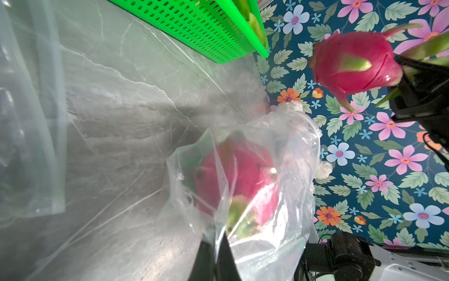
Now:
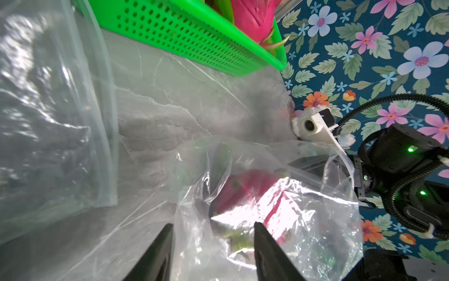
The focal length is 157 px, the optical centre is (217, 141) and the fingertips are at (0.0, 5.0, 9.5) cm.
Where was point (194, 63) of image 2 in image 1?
[171, 39]
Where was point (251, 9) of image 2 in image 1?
out of view
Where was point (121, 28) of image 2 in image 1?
out of view
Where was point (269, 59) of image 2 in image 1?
[256, 44]
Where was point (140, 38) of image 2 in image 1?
out of view
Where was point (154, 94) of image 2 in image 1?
[121, 67]
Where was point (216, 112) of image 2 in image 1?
[197, 99]
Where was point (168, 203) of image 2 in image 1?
[142, 204]
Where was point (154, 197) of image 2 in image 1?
[122, 198]
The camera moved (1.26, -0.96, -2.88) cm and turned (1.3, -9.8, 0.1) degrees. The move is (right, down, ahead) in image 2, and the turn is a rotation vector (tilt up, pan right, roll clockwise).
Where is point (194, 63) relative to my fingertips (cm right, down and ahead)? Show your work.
In image 1: (171, 39)
Lens distortion: small
Without the rotation = (171, 39) rotated by (-1.3, 9.8, -0.1) degrees = (199, 47)
Disparity in y = 47 - 63 = -16 px
Pixels from centre = 47 - 141 = -94 px
Depth = (focal length * move down - pixels from centre * move ahead) / disparity = (157 * (-0.96) - (-94) * (-2.88)) / (-16) = (-150.72 - 270.72) / (-16) = -421.44 / (-16) = 26.3 cm
Right of the camera ~ -3.8 cm
Down from the camera ~ -12.3 cm
Offset = (right, down, depth) - fingertips = (-3.8, -12.3, 26.3) - (0.0, 5.0, 9.5) = (-3.8, -17.3, 16.8) cm
Would closing now pinch that exact spot? no
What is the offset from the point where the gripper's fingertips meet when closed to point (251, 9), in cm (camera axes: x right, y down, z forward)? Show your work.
In image 1: out of view, so can't triangulate
Depth ~ 20.9 cm
Right of the camera ~ 4.6 cm
Down from the camera ~ -16.4 cm
Offset = (right, down, depth) - fingertips = (4.6, -16.4, 20.9) - (0.0, 5.0, 9.5) = (4.6, -21.4, 11.4) cm
Would closing now pinch that exact spot? no
